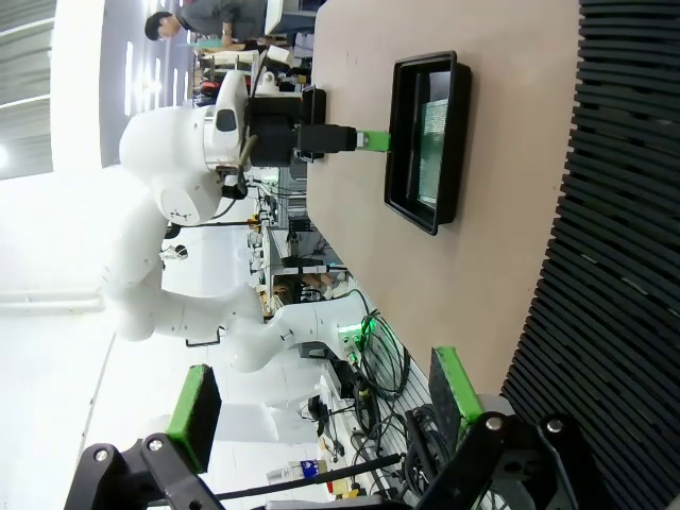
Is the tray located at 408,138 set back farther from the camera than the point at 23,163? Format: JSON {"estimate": false}
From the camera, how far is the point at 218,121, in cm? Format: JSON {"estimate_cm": 39.1}
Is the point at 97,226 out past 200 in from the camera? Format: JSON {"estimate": false}
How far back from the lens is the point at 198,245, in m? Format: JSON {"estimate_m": 2.774}
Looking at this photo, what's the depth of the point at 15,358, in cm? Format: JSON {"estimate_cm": 299.1}
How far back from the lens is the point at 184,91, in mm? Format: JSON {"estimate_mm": 6893}
